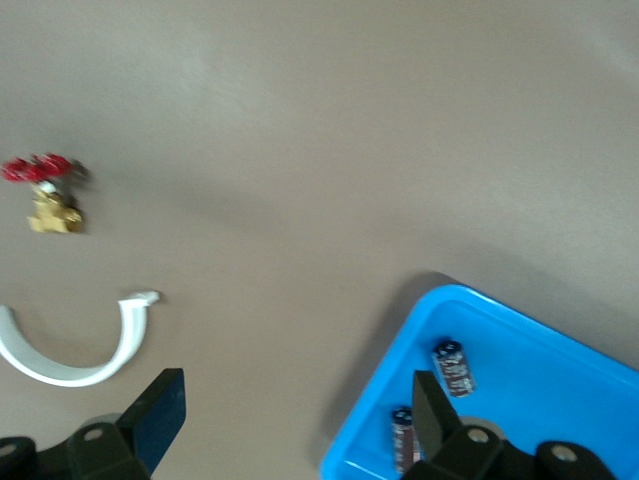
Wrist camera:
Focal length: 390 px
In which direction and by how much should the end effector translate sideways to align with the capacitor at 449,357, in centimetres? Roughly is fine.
In the left-right direction, the capacitor at 449,357 is displaced from the claw by 13cm to the right.

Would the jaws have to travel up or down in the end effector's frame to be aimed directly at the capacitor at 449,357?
To aim directly at the capacitor at 449,357, the end effector must shift, in its own frame, down.

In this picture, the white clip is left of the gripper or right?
Horizontally, the white clip is offset from the gripper to the left.

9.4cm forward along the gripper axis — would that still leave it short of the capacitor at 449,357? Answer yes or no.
Yes

